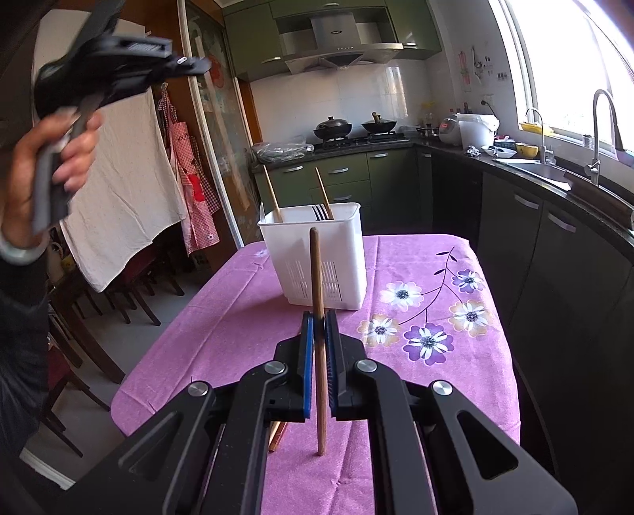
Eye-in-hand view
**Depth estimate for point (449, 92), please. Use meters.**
The camera is 1.467 meters from point (449, 92).

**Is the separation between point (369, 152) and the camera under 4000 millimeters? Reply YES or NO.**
YES

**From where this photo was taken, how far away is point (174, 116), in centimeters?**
About 105.9 centimeters from the camera.

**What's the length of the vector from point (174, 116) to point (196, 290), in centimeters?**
About 140.7 centimeters, straight-line.

